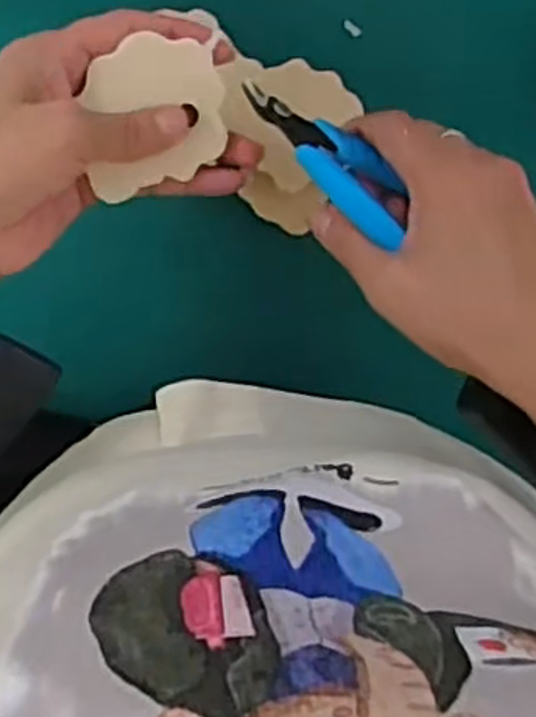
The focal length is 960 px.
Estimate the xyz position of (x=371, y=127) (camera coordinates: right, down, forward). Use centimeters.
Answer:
(4.2, -9.2, 37.6)

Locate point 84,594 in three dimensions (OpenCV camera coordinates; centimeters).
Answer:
(-4.1, 5.2, 22.8)

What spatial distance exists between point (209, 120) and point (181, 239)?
102 millimetres

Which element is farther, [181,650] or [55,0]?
[55,0]

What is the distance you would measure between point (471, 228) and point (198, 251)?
0.546ft

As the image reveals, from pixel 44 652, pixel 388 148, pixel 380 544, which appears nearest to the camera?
pixel 44 652

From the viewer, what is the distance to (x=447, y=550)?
0.278 m

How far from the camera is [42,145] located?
1.073 feet

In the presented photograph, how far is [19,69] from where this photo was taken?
1.118 feet

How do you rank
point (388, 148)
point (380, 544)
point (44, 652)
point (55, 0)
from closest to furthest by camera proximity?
1. point (44, 652)
2. point (380, 544)
3. point (388, 148)
4. point (55, 0)

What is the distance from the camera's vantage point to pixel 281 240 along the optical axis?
474mm

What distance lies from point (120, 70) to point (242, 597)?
0.703 ft

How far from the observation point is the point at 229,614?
0.748 ft

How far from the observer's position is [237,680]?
0.668ft

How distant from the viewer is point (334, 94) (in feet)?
1.464

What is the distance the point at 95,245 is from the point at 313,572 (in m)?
0.245

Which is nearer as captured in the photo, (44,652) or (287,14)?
(44,652)

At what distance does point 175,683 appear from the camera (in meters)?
0.201

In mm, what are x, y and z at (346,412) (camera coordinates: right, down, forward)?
(34, 22, 425)

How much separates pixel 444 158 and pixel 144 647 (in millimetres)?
213

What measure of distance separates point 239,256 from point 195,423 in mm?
106

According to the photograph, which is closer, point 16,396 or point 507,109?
point 16,396

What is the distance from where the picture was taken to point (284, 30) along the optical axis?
1.551 ft
